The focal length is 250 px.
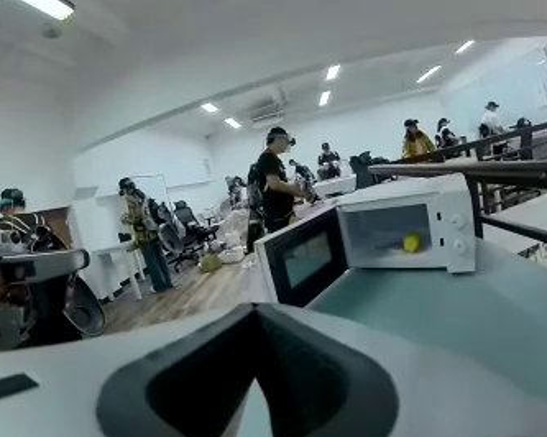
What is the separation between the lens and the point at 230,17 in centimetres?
203.3

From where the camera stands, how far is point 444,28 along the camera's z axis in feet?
6.28

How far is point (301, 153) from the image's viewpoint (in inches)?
200.66

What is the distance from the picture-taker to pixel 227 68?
2186 mm

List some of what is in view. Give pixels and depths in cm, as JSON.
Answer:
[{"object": "microwave", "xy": [375, 235], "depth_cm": 85.9}]

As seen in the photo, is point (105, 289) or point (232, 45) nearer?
point (232, 45)

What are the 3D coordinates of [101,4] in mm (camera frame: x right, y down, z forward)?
(-1708, -2053, 1563)

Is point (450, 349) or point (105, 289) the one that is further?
point (105, 289)

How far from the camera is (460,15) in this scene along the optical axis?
183.8 cm

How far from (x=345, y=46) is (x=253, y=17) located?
0.99m

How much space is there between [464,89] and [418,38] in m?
3.85

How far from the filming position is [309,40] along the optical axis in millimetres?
2039

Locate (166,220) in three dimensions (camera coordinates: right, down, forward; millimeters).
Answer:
(-1459, 60, 3248)

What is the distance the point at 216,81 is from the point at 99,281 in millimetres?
2851

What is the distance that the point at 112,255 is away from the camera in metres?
3.10

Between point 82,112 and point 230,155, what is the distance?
289.3 cm

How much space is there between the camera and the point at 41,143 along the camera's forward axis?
2170 millimetres

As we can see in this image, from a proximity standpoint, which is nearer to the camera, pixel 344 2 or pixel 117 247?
pixel 344 2
